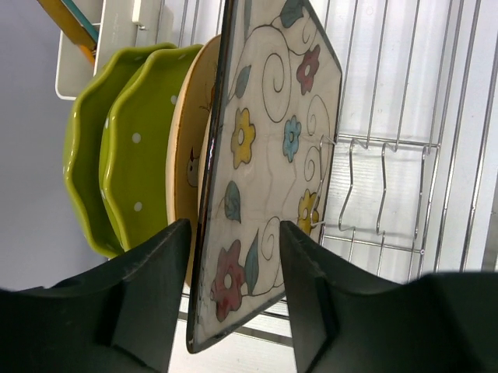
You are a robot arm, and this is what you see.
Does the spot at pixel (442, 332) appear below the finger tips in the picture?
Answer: yes
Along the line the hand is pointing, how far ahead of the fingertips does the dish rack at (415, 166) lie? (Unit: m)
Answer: 0.148
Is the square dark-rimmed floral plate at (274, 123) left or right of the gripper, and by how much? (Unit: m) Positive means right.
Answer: 0.023
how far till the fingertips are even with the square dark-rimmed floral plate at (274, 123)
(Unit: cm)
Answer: 7.7
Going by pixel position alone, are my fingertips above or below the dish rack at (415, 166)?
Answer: below
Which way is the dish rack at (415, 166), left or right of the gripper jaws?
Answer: right
